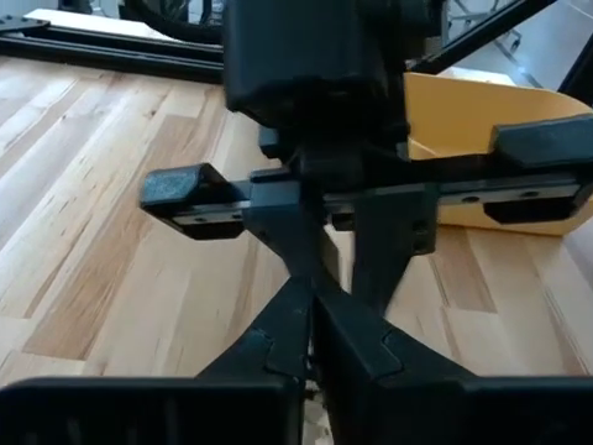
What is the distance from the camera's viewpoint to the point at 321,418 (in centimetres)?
21.9

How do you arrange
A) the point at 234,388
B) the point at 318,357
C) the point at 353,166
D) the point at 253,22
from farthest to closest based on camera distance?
the point at 353,166, the point at 253,22, the point at 318,357, the point at 234,388

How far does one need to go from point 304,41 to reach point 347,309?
0.077 metres

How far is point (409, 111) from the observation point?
1.372 ft

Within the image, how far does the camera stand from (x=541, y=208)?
0.551ft

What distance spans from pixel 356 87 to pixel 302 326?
0.076 m

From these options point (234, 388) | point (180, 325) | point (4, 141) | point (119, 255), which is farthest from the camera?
point (4, 141)

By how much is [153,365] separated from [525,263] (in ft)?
0.970

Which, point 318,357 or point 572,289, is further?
point 572,289

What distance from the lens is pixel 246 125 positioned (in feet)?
1.431

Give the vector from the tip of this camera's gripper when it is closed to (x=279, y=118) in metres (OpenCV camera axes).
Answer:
(-0.010, -0.057, 0.032)

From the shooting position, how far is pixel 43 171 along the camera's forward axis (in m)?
0.335

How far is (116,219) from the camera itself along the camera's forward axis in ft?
1.003

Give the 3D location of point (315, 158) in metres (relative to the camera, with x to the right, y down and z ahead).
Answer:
(0.007, -0.024, 0.154)

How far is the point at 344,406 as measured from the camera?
7.5cm

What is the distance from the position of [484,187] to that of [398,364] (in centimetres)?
11.0

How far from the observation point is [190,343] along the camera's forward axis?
0.239m

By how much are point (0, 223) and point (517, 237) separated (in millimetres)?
420

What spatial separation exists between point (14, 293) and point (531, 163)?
0.942 ft

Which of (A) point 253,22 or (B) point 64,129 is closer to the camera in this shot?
(A) point 253,22

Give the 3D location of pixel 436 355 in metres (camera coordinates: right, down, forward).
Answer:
(0.022, 0.021, 0.065)

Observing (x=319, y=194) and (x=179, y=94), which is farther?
(x=179, y=94)

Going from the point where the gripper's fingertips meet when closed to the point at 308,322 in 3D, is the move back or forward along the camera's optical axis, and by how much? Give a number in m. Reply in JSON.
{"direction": "back", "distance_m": 0.031}

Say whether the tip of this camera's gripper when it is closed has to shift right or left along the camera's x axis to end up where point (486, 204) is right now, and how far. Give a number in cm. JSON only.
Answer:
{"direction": "right", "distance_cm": 7.7}

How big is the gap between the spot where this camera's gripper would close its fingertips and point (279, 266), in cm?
18.6

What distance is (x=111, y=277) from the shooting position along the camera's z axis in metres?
0.265

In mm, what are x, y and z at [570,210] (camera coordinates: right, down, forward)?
(108, -5, 162)
